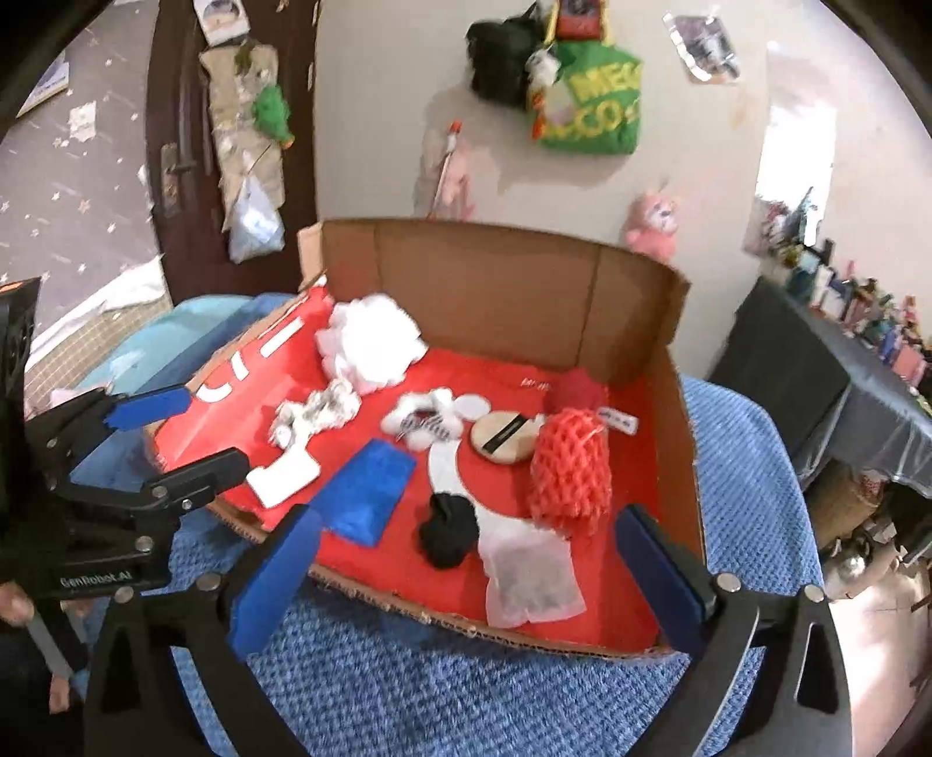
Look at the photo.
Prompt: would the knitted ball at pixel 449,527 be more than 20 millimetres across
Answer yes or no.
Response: yes

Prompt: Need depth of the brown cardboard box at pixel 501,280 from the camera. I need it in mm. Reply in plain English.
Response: I'd say 306 millimetres.

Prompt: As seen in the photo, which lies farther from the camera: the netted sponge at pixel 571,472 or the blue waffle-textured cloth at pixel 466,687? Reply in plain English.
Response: The netted sponge is further.

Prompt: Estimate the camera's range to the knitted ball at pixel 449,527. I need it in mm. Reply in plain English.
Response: It's roughly 188 millimetres from the lens.

